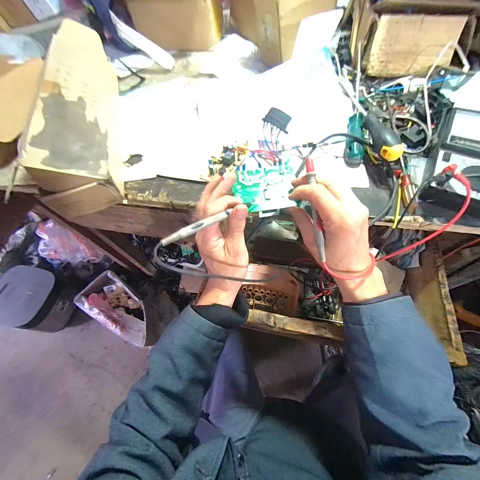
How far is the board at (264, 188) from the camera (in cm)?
32.3
